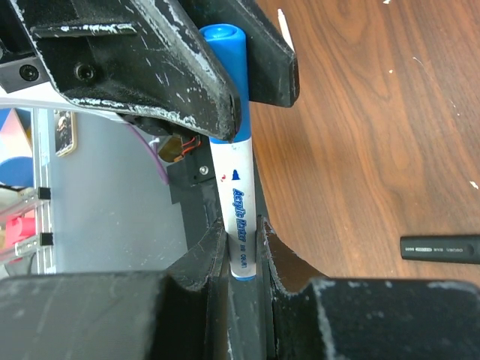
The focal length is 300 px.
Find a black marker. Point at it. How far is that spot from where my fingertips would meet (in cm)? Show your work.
Where the fingertips would meet: at (243, 220), depth ≈ 14.9 cm
Black marker: at (460, 249), depth ≈ 27.5 cm
Forward = object depth - fingertip depth = 27.5 - 14.9 = 12.6 cm
Right of the fingertips ≈ 20.5 cm
Down from the fingertips ≈ 4.3 cm
Total distance = sqrt(forward^2 + right^2 + down^2) = sqrt(12.6^2 + 20.5^2 + 4.3^2) = 24.4 cm
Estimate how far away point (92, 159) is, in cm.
61.8
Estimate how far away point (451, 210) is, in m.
0.295
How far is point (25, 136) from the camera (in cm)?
169.1
